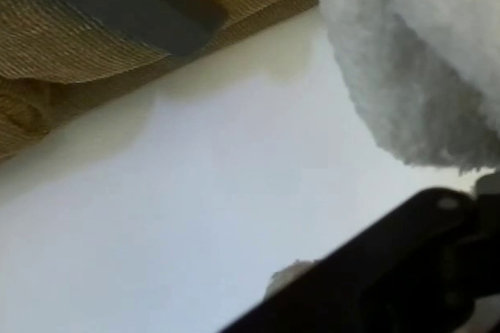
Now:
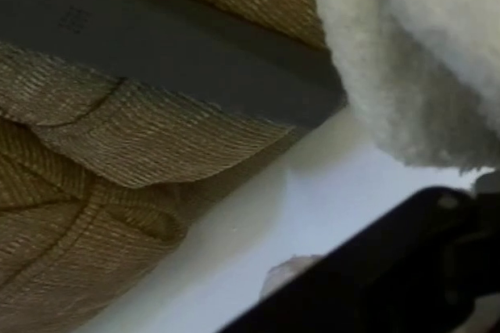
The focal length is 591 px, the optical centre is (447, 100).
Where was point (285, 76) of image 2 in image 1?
[164, 9]
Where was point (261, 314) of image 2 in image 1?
on the gripper
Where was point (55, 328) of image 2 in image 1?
out of view
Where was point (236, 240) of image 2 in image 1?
[98, 148]
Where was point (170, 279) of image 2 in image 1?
[26, 174]
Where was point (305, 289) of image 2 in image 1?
on the gripper
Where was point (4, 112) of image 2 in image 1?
out of view
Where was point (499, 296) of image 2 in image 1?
on the gripper
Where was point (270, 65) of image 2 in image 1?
out of view
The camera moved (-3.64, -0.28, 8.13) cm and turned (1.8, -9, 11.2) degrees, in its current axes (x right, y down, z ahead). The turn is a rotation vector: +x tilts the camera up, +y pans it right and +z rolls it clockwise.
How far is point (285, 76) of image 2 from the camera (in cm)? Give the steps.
Match in image 1: (164, 9)
Lens distortion: small
Corrected for the turn = (164, 9) rotated by (-1.8, 9, -11.2) degrees = (262, 77)
Shift in x = 262 - 285 = -23 px
Pixels from centre = 262 - 447 = -185 px
Depth = (focal length · move right - pixels from centre · move ahead) / shift = (591 · (-3.64) - (-185) · 8.13) / (-23) = (-2151.24 - (-1504.05)) / (-23) = -647.19 / (-23) = 28.1 cm
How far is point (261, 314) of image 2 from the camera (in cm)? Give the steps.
Match in image 1: it moves with the camera, so can't triangulate
Depth by eye ≈ 8.9 cm
